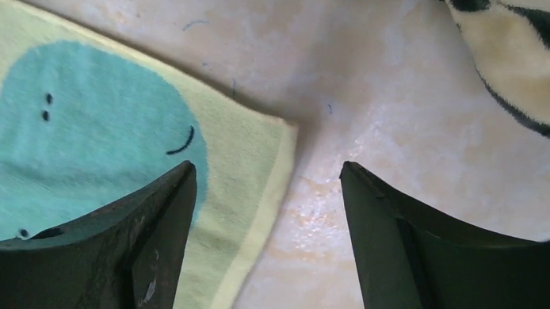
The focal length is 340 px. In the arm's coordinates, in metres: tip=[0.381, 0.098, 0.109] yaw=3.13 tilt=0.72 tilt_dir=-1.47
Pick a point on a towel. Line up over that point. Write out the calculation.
Towel: at (75, 118)
Spot straight below the gripper: (286, 131)
Gap right in the image ≈ -0.157 m
Gap up in the image ≈ 0.006 m
Image right, in the arm's axes = (cos(yaw), sin(yaw)) = (cos(3.13), sin(3.13)) = (-1.000, 0.012)
Image up, in the arm's axes = (-sin(yaw), cos(yaw)) = (-0.012, -1.000)
Move = gap right × image right + gap up × image up = -0.157 × (-1.000, 0.012) + 0.006 × (-0.012, -1.000) = (0.157, -0.008) m
Goal = tip + move = (0.381, 0.098) + (0.157, -0.008) = (0.538, 0.090) m
Length of the move = √(0.157² + (-0.008)²) = 0.157 m
Lined up to begin with (within 0.02 m)? 0.157 ≥ 0.02, so no
